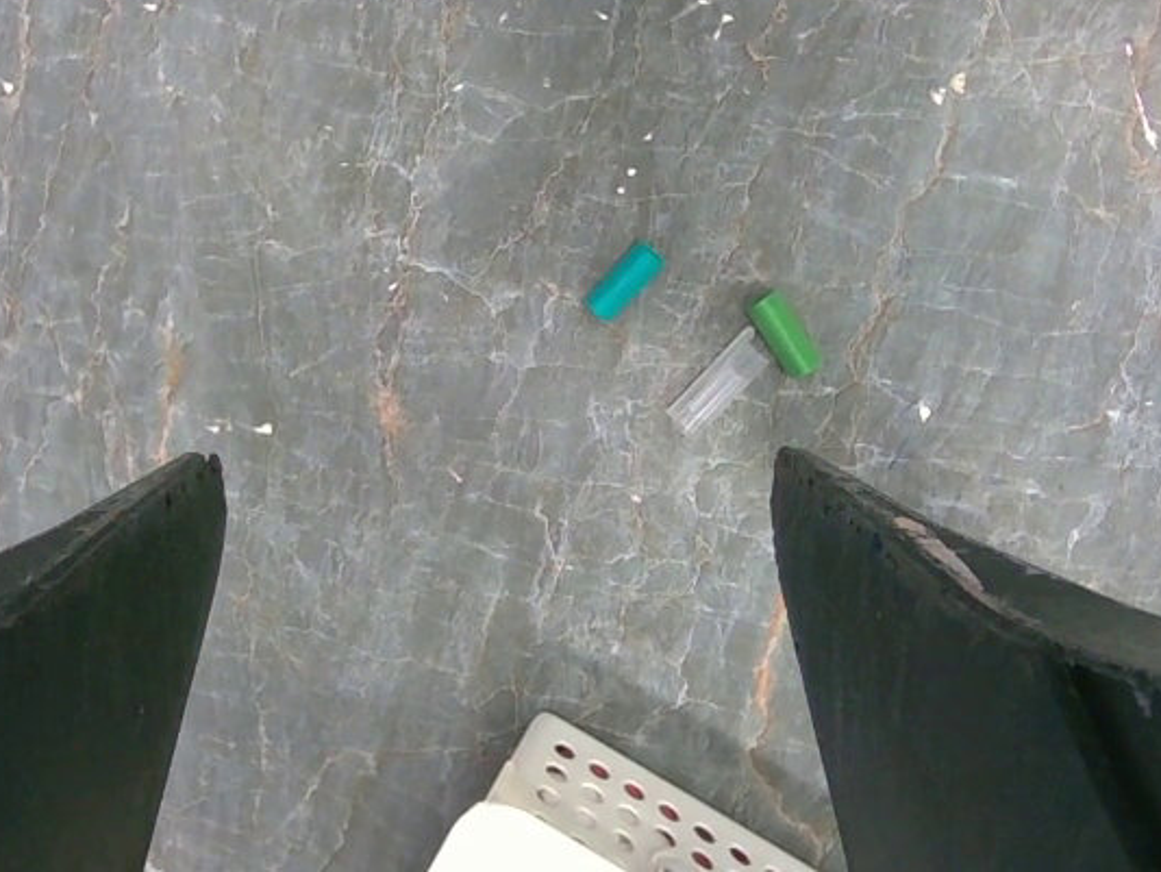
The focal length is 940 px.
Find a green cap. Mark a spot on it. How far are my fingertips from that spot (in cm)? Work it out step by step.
Where the fingertips would meet: at (493, 471), depth ≈ 14.9 cm
Green cap: at (770, 312), depth ≈ 32.4 cm
Ahead = object depth - fingertip depth = 32.4 - 14.9 = 17.5 cm
Right of the fingertips ≈ 9.3 cm
Down from the fingertips ≈ -3.3 cm
Straight-line distance = √(ahead² + right² + down²) = √(17.5² + 9.3² + (-3.3)²) = 20.1 cm
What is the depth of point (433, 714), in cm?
39.6
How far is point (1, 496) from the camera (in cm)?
44.0
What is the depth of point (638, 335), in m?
0.35
